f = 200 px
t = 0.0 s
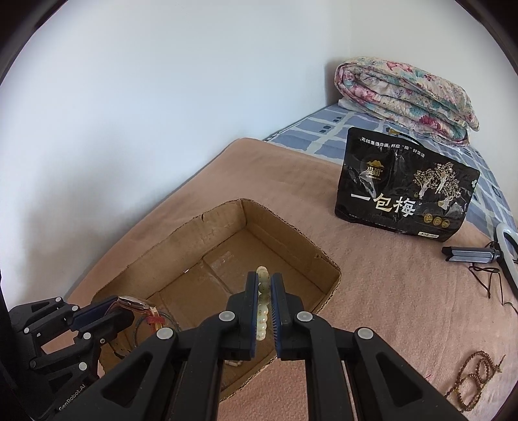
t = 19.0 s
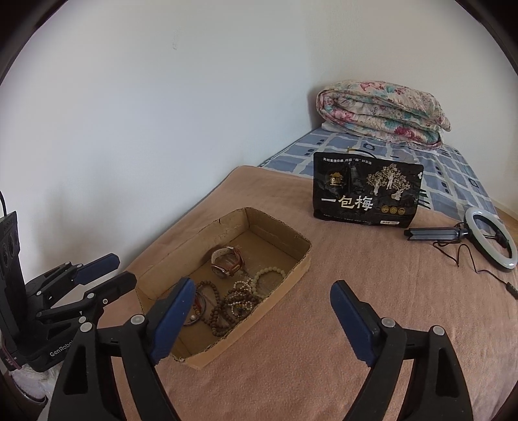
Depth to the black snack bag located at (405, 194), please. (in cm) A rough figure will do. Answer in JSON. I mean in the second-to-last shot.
{"value_cm": 24}
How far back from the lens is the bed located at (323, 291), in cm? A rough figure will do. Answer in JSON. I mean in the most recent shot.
{"value_cm": 30}
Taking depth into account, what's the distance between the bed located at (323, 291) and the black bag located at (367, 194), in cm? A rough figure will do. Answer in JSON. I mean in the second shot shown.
{"value_cm": 22}
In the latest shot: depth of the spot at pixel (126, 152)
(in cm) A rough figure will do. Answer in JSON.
{"value_cm": 33}
